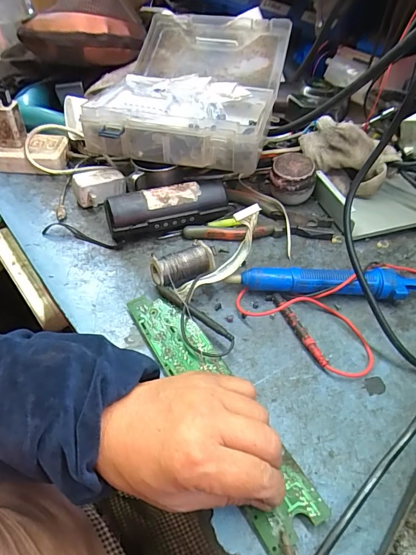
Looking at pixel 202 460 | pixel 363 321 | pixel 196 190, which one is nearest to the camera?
pixel 202 460

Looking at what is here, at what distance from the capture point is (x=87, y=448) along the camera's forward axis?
244 mm

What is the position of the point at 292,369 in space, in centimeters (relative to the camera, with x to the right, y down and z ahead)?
(8.1, 8.7, 36.5)

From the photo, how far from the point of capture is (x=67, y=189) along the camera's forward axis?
556mm

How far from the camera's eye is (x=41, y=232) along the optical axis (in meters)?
0.492

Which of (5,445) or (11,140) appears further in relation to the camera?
(11,140)

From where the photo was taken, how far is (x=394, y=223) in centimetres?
50.2

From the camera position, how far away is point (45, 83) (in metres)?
0.644

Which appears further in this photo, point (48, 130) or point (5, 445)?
point (48, 130)

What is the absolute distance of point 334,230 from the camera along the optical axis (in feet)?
1.700

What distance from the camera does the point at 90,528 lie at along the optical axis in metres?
0.346

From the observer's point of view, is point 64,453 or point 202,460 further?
point 64,453

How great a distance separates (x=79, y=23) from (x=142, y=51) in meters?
0.118

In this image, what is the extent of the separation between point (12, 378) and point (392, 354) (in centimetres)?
34.2

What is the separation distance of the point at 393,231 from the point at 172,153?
303mm

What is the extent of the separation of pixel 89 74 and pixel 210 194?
1.056ft

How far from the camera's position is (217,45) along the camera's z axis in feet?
2.033

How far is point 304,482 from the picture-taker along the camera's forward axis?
0.927ft

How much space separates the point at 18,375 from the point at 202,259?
0.221 meters

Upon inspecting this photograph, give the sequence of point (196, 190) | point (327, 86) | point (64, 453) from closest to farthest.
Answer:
1. point (64, 453)
2. point (196, 190)
3. point (327, 86)

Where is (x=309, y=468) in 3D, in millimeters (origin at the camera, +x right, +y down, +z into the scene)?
(80, 150, 302)

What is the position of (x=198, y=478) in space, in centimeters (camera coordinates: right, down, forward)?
(-0.5, 11.7, 22.3)

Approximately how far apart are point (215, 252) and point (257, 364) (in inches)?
6.31
